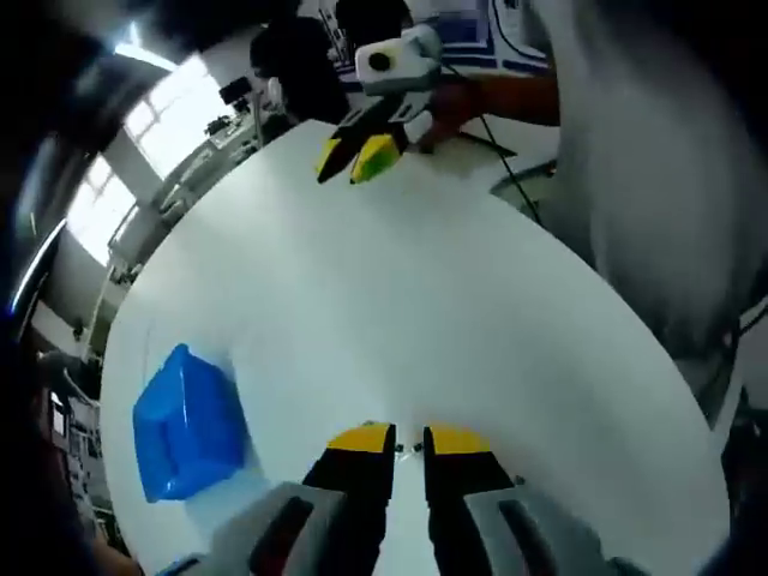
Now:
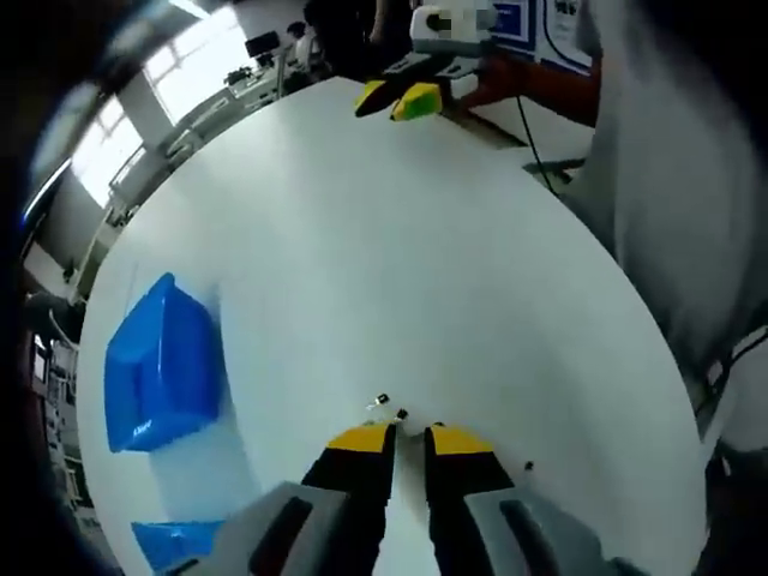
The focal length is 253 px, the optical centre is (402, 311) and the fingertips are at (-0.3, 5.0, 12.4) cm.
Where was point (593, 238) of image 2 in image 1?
[576, 257]
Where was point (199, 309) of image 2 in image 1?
[215, 371]
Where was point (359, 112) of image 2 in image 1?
[321, 177]
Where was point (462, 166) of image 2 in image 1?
[435, 204]
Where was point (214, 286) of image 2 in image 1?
[226, 351]
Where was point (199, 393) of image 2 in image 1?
[224, 444]
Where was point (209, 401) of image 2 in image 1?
[234, 451]
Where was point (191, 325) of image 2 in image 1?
[209, 387]
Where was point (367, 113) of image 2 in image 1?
[329, 177]
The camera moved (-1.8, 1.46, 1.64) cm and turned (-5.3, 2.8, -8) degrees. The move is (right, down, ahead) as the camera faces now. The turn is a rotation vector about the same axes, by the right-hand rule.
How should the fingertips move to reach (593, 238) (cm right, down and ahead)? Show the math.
Same point in image 1: (576, 257)
Lens distortion: too large to triangulate
Estimated depth ≈ 16.1 cm
Right of the camera ≈ 16.1 cm
Down from the camera ≈ -6.2 cm
Offset = (right, down, depth) - fingertips = (16.1, -6.2, 16.1) - (-0.3, 5.0, 12.4) = (16.4, -11.2, 3.7) cm
Is that point where the fingertips would close? no
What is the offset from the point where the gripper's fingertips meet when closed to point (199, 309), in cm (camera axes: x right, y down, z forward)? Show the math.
Same point in image 1: (215, 371)
Lens distortion: too large to triangulate
Estimated depth ≈ 16.9 cm
Right of the camera ≈ -17.7 cm
Down from the camera ≈ -0.2 cm
Offset = (right, down, depth) - fingertips = (-17.7, -0.2, 16.9) - (-0.3, 5.0, 12.4) = (-17.4, -5.2, 4.5) cm
Is that point where the fingertips would close? no
